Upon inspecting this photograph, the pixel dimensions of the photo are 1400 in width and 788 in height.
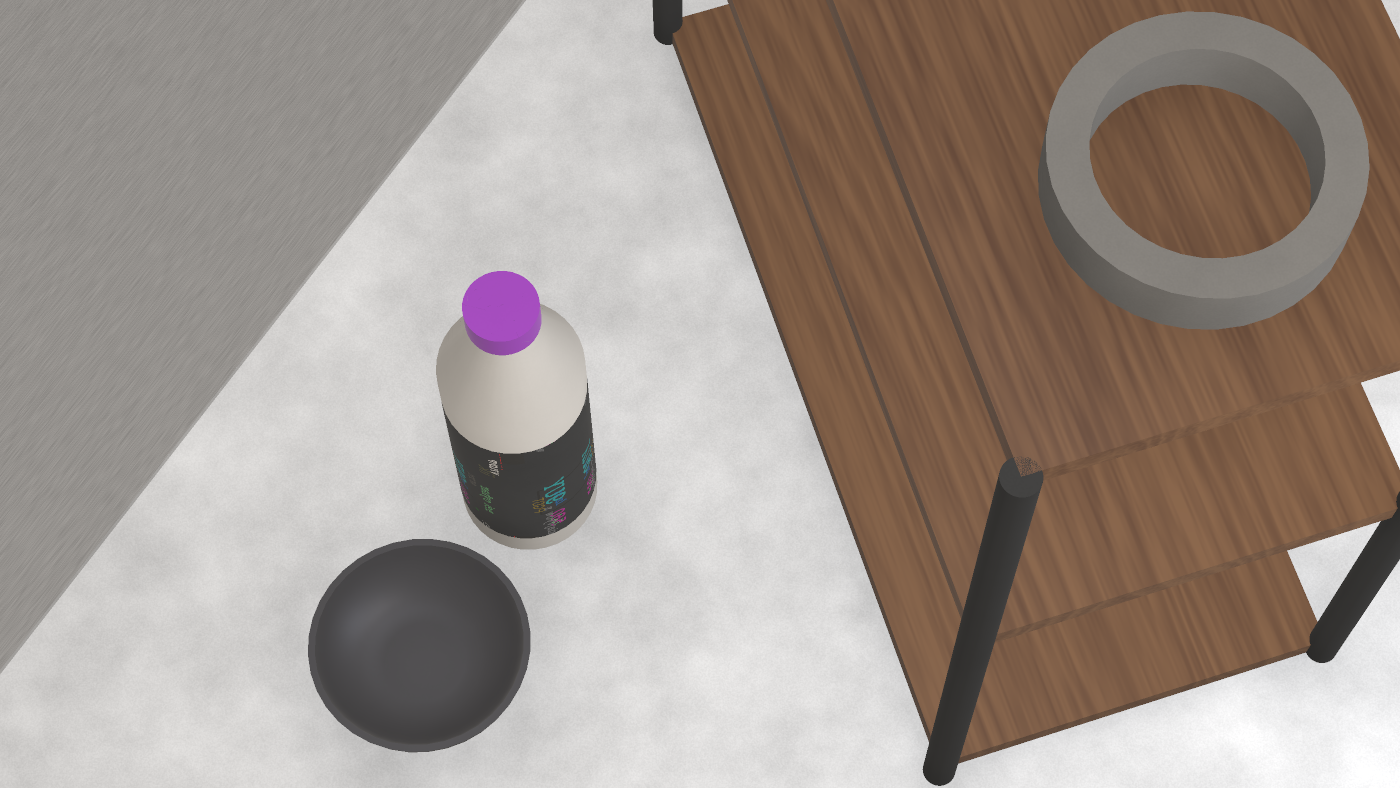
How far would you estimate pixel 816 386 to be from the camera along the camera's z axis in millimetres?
1284

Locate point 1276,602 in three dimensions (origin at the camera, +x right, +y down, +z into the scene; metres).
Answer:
(0.251, 0.091, 1.244)

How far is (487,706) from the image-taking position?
4.018 ft

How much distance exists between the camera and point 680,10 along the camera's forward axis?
1.341m

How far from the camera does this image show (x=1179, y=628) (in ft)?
4.067

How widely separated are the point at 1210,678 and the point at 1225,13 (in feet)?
1.206

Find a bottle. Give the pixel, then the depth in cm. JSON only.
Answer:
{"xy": [518, 414], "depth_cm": 113.3}

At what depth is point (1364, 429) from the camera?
3.585ft

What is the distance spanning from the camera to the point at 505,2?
7.050 feet

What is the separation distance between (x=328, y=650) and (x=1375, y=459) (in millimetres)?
448

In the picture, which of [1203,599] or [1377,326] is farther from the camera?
[1203,599]

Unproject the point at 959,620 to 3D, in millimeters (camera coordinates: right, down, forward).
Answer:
(113, 98, 1241)

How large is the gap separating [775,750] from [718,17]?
0.357 m

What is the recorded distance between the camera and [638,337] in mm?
1305

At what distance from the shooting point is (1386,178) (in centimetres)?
94.5

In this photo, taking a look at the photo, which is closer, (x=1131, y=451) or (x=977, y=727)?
(x=1131, y=451)

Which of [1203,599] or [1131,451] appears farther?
[1203,599]

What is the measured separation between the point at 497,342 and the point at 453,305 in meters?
0.222
